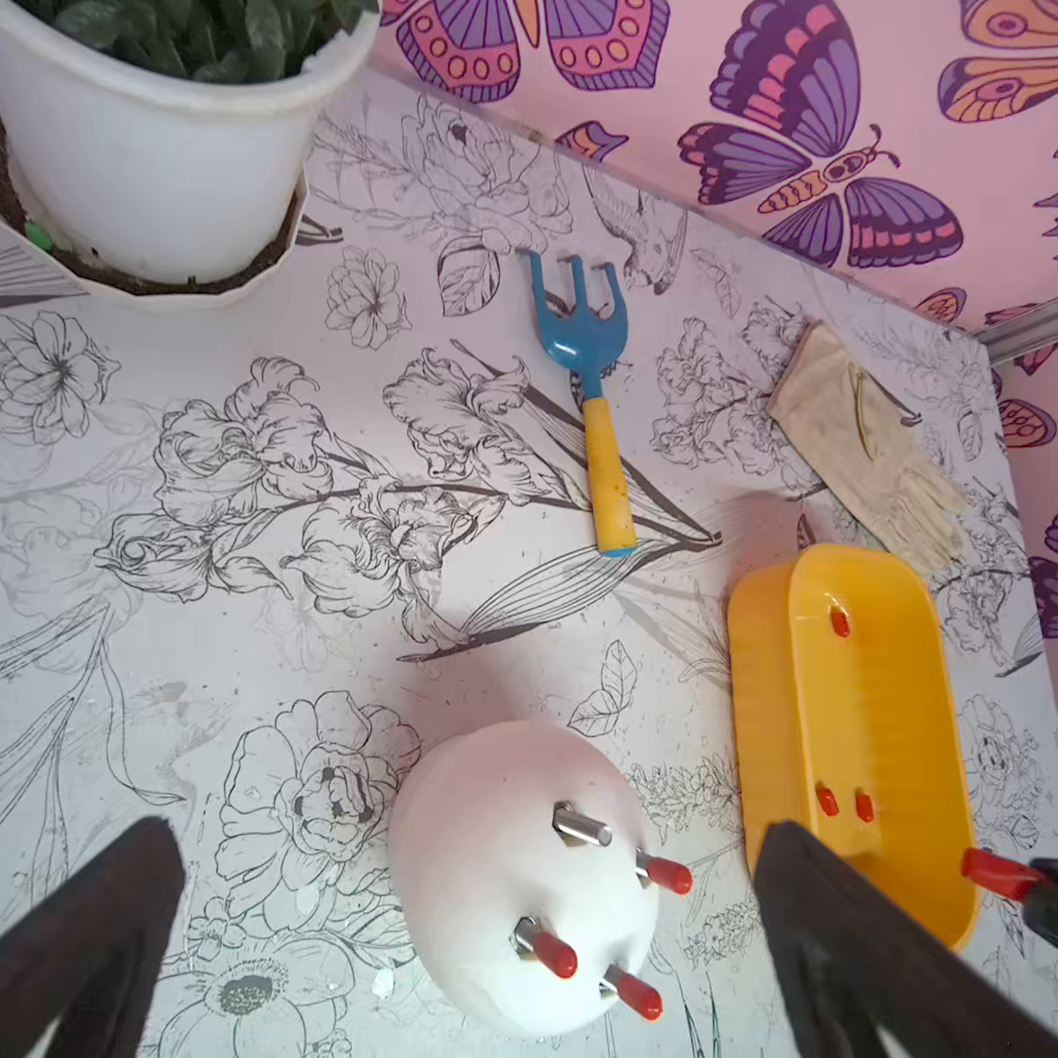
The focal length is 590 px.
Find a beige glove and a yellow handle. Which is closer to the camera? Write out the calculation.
Beige glove: pixel (838, 420), depth ≈ 54.9 cm
Yellow handle: pixel (608, 490), depth ≈ 39.5 cm
Comparison: 39.5 < 54.9
Closer to the camera: yellow handle
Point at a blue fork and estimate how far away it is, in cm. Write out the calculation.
Location: (584, 339)
Edge pixels: (573, 256), (612, 555)
Span in the image = sqrt((612 - 573)^2 + (555 - 256)^2) = 302 px
Actual span ≈ 20.1 cm
Depth = focal length * actual span / span in the image = 590 * 20.1 / 302 = 39.3 cm
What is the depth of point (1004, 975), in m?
0.493
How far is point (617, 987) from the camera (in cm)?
22.1
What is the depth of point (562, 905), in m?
0.222
